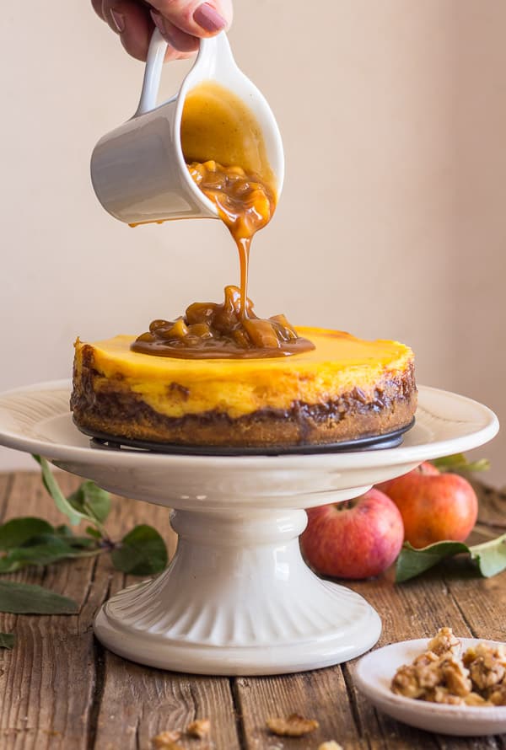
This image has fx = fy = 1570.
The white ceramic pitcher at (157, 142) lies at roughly 85.7 cm from the camera.
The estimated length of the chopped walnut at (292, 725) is 2.6 cm.
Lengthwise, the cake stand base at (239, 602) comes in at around 15.1 cm.
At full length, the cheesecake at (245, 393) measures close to 18.7 cm.
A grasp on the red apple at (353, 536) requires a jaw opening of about 6.8 cm.
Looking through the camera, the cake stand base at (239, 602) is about 89.5 cm away.
